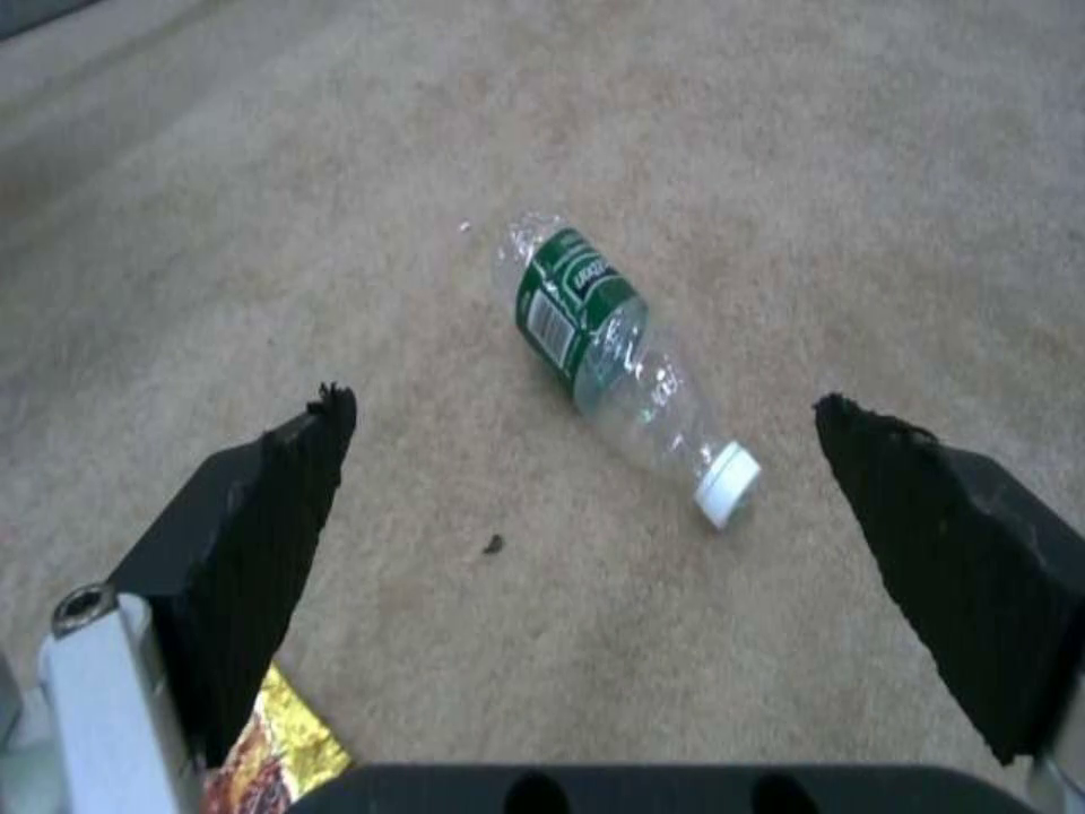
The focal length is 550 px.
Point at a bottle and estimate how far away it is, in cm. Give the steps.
Location: (616, 355)
Endpoints: (576, 408), (661, 346)
Size in the image = √((661 − 576)² + (408 − 346)²) = 105 px
True size ≈ 5.4 cm
Distance = focal length × true size / size in the image = 550 × 5.4 / 105 = 28.3 cm
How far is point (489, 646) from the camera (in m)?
0.263
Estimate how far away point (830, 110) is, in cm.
51.5
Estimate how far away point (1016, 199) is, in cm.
43.1
